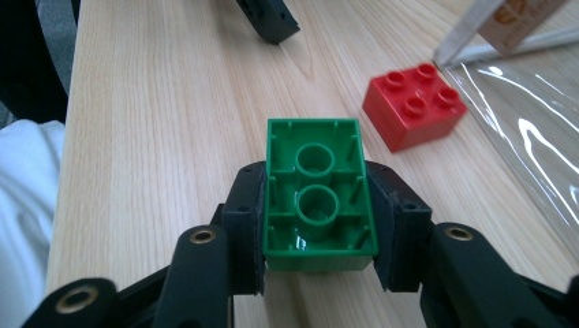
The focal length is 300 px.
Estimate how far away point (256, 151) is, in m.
0.137
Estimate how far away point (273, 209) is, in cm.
8.8
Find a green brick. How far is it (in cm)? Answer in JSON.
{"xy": [320, 152], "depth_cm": 9.1}
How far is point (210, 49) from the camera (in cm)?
17.5
